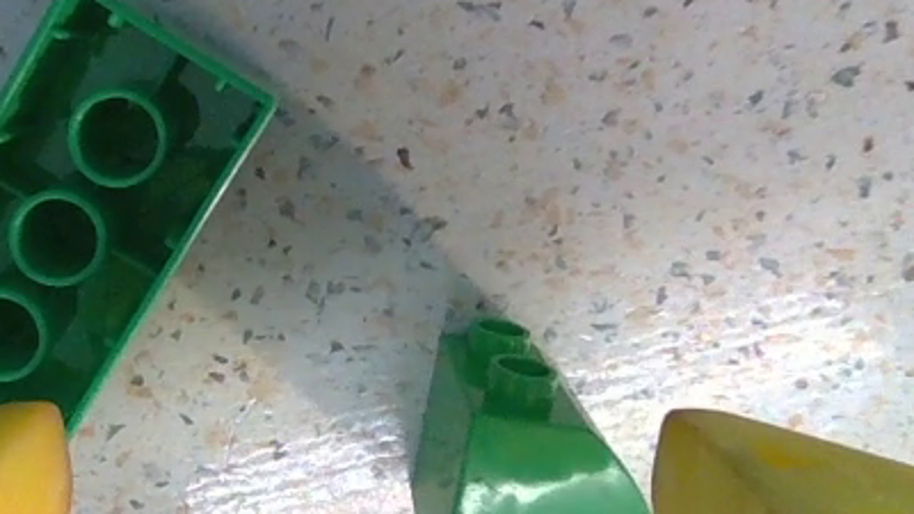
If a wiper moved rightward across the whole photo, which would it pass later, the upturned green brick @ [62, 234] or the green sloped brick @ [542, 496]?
the green sloped brick

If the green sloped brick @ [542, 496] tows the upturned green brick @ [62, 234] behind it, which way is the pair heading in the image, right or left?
right

